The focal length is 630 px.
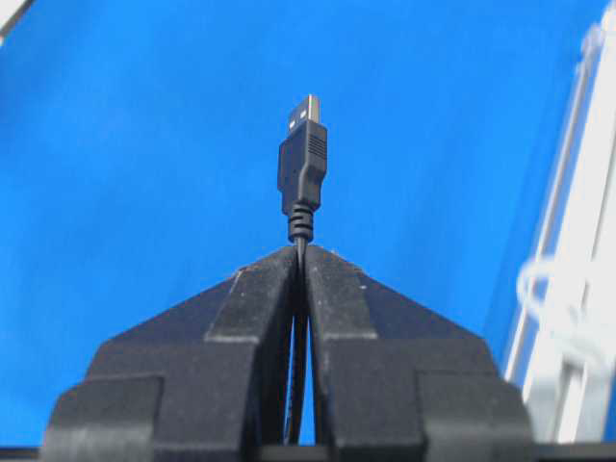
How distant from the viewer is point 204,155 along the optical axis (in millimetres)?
264

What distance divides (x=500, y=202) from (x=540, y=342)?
75 mm

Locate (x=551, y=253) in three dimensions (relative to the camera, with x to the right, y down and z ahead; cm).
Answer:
(9.2, 0.5, 23.4)

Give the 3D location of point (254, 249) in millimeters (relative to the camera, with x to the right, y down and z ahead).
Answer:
(-20, 4, 248)

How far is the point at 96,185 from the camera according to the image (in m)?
0.255

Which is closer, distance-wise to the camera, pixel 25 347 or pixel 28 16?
pixel 25 347

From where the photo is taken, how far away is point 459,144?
0.277 m

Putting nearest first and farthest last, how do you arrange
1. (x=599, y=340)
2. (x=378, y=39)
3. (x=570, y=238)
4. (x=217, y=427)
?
(x=217, y=427) → (x=599, y=340) → (x=570, y=238) → (x=378, y=39)

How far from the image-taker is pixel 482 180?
0.270 m

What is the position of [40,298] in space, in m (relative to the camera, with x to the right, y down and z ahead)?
(-0.098, 0.022, 0.233)

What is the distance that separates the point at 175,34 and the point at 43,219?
0.351 ft

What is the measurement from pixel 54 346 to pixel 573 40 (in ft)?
0.903

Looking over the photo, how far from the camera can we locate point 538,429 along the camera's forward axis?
0.199m

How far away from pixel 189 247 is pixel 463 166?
0.402 feet

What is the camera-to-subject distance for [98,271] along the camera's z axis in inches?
9.43

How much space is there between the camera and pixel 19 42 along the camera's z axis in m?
0.282

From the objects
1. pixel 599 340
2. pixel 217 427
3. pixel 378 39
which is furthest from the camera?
pixel 378 39

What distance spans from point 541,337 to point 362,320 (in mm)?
140

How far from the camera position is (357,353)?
0.078 meters

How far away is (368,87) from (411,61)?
1.06 inches

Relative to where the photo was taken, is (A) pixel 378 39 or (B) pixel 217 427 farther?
(A) pixel 378 39

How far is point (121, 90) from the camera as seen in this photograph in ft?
0.902

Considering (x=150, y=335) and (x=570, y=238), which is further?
(x=570, y=238)
